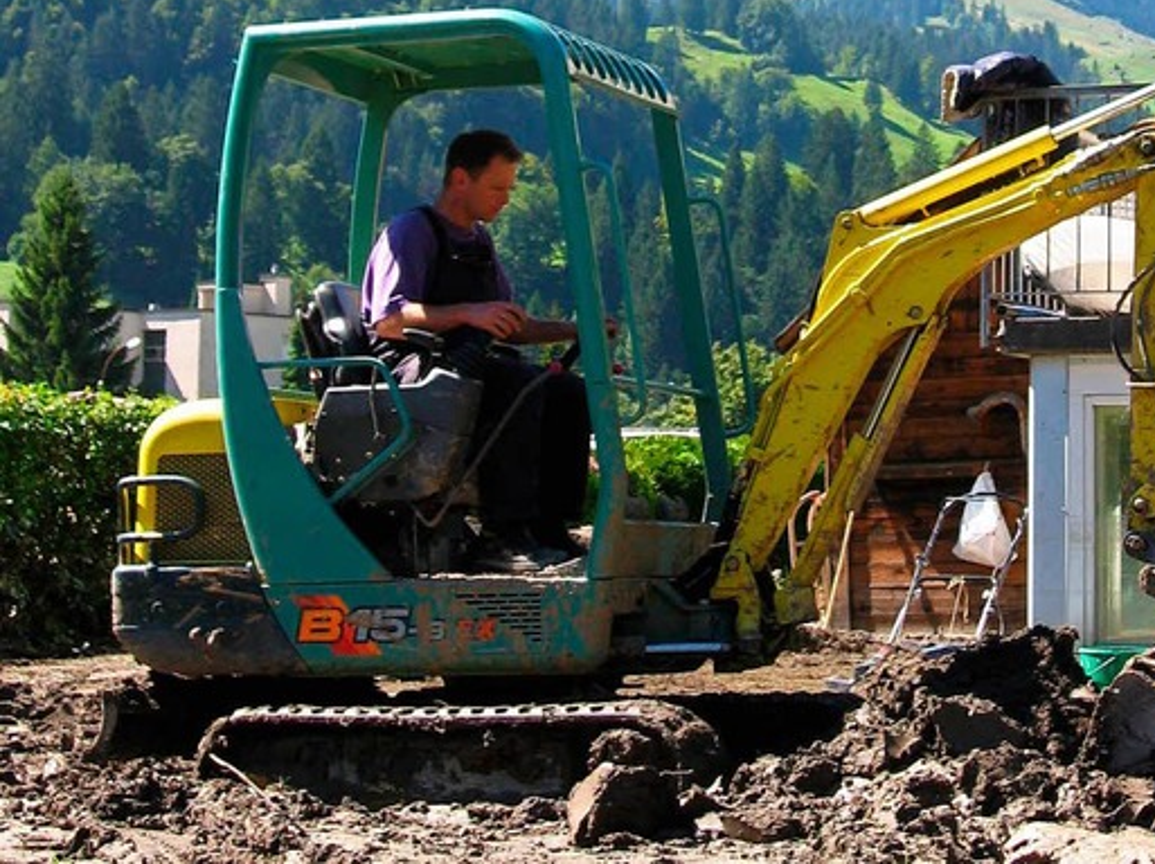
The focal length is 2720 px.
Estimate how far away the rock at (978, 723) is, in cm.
987.5
